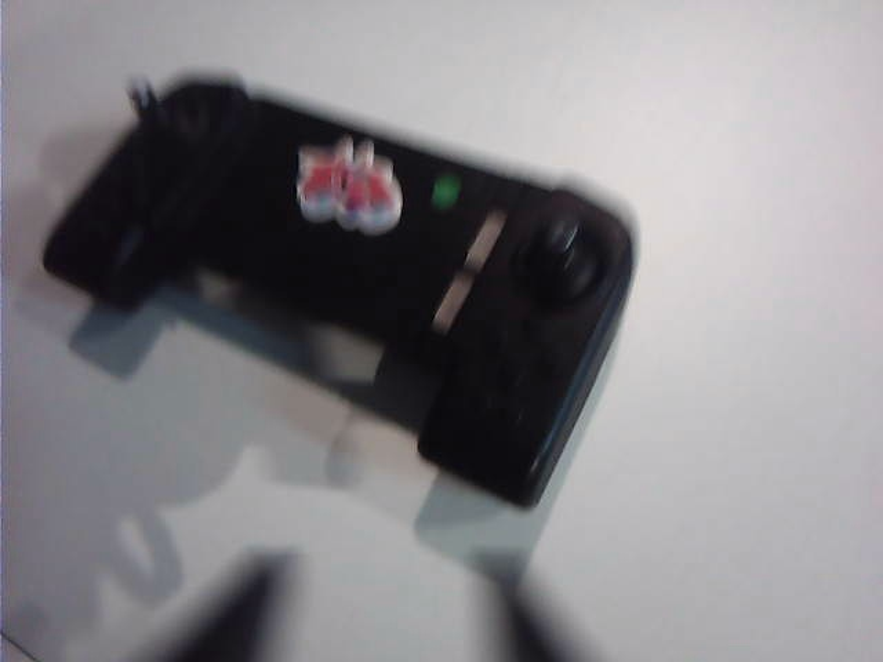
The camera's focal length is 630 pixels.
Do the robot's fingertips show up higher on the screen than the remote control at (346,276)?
No.
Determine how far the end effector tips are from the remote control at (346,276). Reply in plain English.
The remote control at (346,276) is 0.140m away.
